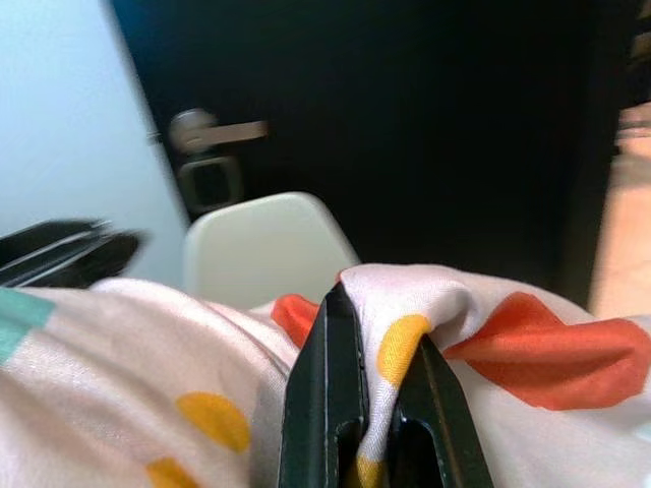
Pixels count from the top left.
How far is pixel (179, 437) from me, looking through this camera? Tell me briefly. Pixel (179, 437) sits about 0.073 metres away.
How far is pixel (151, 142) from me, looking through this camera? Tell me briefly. Pixel (151, 142) sits about 0.722 metres away.
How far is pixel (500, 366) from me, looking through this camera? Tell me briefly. Pixel (500, 366) sits about 0.107 metres away.
